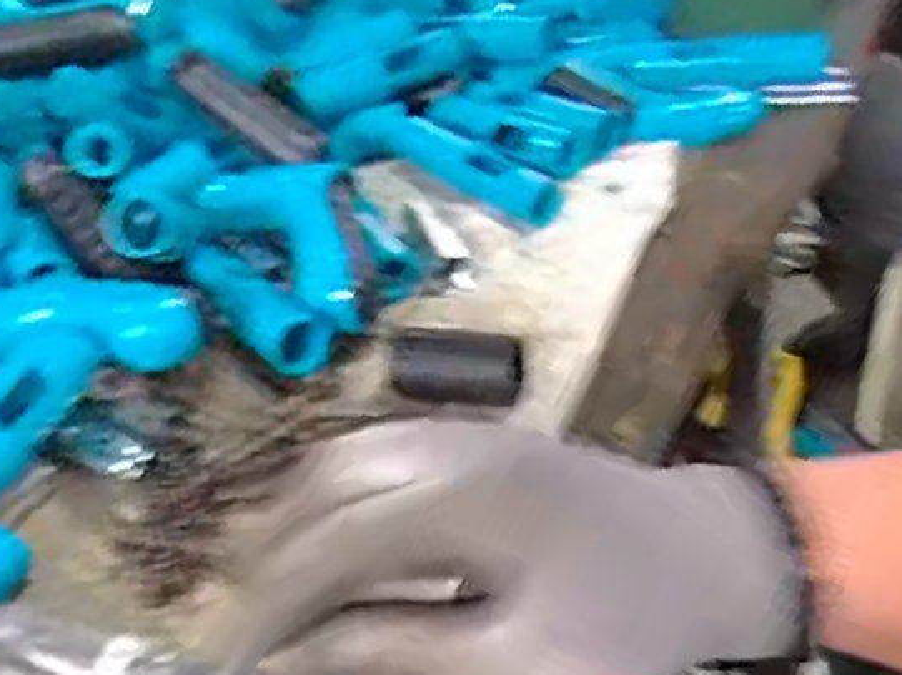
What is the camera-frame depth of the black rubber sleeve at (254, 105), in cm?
64.1
